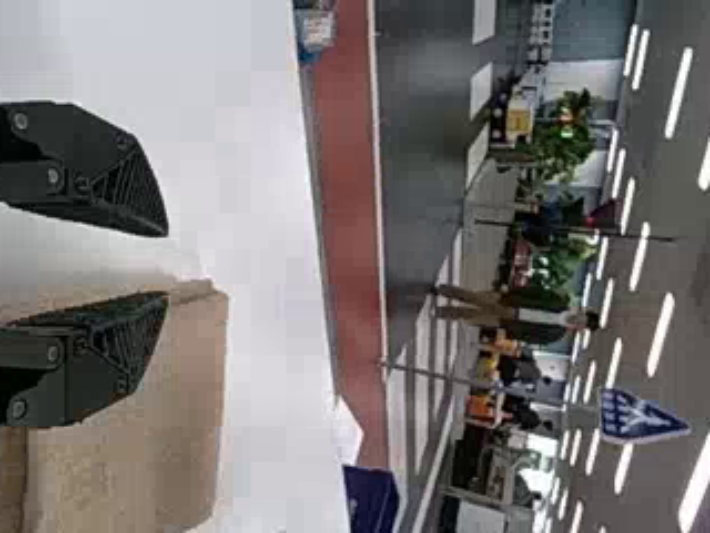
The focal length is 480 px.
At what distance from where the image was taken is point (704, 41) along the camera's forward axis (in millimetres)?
6267

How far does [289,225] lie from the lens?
506 mm

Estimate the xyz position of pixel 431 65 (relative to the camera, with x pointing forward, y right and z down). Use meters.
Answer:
(4.284, 0.674, -1.785)

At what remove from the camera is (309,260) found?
558 mm

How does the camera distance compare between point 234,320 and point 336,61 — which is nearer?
point 234,320

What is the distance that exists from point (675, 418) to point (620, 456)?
496.2cm

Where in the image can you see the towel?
(127, 411)

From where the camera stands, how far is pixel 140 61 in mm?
300

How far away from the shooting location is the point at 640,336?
24.629 feet

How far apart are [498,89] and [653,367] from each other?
5131 mm

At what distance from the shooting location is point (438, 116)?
473.6 centimetres

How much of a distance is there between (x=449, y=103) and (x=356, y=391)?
10.795 ft

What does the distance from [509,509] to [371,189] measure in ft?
24.902

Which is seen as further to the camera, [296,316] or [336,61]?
[336,61]

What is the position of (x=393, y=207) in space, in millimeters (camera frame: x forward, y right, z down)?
(3744, 295, -456)

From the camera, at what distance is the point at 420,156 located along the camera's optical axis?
4.268 meters

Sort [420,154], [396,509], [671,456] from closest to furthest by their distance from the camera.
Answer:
[396,509]
[420,154]
[671,456]

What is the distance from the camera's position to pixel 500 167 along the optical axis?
8794 mm
